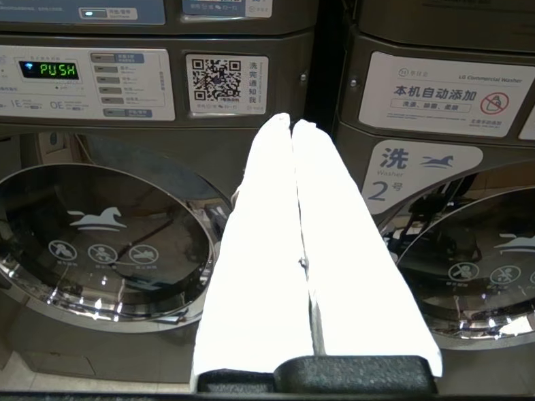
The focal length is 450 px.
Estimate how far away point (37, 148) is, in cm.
65.4
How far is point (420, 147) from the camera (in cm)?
61.1
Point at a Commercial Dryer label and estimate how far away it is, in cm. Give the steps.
Position in the image: (442, 96)
Edges: (365, 88), (520, 103)
Size in the image = sqrt((520 - 365)^2 + (103 - 88)^2) = 156 px
Physical size ≈ 19.4 cm
Depth = focal length * physical size / size in the image = 450 * 19.4 / 156 = 56.0 cm
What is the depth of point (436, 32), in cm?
50.1
